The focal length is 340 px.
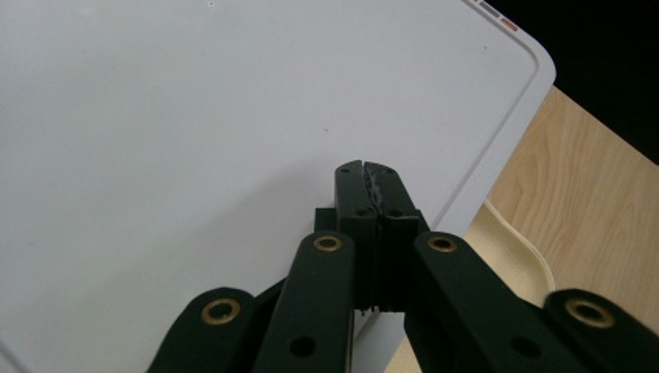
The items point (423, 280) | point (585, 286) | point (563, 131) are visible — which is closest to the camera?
point (423, 280)

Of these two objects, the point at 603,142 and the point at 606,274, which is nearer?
the point at 606,274

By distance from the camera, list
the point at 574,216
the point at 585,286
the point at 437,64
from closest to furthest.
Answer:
1. the point at 437,64
2. the point at 585,286
3. the point at 574,216

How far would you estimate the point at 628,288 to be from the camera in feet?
1.135

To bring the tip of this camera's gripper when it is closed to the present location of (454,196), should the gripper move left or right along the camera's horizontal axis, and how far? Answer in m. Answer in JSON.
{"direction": "right", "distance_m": 0.036}

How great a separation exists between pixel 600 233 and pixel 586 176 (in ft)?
0.247

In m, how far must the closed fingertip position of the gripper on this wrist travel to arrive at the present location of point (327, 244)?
0.038

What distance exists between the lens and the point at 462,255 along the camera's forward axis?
0.071m

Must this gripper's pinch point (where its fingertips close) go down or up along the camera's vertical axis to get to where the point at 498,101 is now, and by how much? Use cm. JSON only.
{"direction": "up", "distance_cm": 4.1}

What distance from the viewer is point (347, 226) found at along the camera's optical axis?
8.0 cm

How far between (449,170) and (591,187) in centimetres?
37.9

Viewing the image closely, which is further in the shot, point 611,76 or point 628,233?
point 611,76

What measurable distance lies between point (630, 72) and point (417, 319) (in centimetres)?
53.8

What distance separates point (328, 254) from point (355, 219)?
1.2cm

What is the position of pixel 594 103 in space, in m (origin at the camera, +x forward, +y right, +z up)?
(0.472, 0.374, 0.118)

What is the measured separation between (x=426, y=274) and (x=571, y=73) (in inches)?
21.46

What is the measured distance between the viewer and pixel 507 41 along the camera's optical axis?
0.171 meters

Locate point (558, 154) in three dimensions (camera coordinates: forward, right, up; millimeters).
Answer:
(411, 281, 39)

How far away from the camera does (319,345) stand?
50 millimetres

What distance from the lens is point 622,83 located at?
0.440 metres

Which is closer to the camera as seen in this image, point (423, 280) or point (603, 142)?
point (423, 280)

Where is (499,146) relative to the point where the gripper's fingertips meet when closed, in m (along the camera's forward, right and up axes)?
(0.029, 0.061, 0.019)

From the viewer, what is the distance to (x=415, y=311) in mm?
77

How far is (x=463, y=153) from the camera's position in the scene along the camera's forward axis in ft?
0.446

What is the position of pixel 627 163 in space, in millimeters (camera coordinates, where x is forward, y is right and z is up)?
(438, 389, 30)

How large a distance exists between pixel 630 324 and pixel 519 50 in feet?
0.508

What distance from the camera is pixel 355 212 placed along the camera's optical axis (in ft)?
0.267
